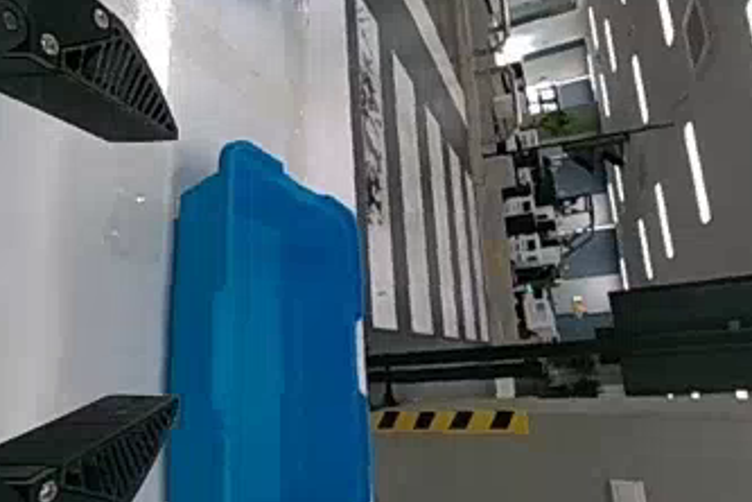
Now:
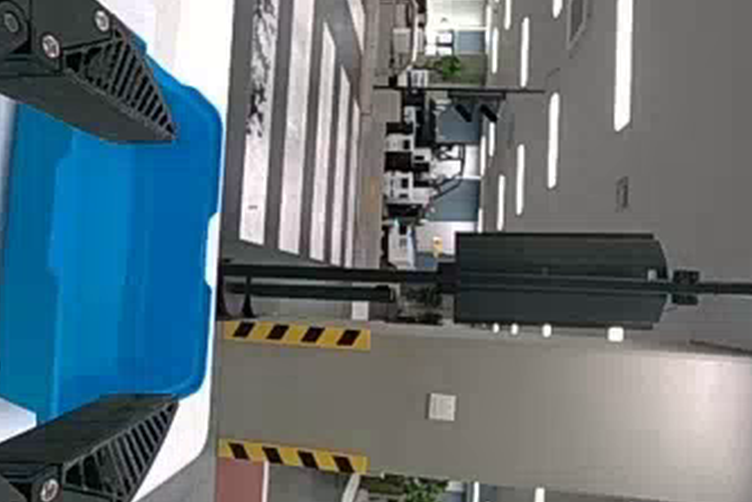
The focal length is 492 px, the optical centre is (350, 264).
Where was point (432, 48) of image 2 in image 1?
[536, 107]
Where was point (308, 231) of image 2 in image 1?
[439, 310]
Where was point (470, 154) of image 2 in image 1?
[599, 204]
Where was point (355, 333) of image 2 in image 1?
[508, 415]
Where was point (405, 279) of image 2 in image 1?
[558, 351]
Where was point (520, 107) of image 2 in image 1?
[648, 145]
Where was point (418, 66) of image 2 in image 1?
[525, 127]
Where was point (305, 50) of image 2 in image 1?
[412, 136]
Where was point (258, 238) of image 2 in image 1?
[391, 324]
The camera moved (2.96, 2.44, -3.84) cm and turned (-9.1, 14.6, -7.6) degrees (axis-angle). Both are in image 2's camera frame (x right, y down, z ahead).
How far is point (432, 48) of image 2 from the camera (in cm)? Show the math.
Same point in image 1: (536, 107)
Lens distortion: small
With the camera's turn undone = (536, 107) rotated by (9.1, -14.6, 7.6) degrees = (433, 48)
Disparity in x = 433 − 432 = 1 px, too small to triangulate
Estimated depth ≈ 743.1 cm
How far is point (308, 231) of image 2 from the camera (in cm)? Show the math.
Same point in image 1: (439, 310)
Lens distortion: small
With the camera's turn undone = (439, 310) rotated by (9.1, -14.6, 7.6) degrees = (311, 234)
Disparity in x = 311 − 308 = 3 px, too small to triangulate
Estimated depth ≈ 431.0 cm
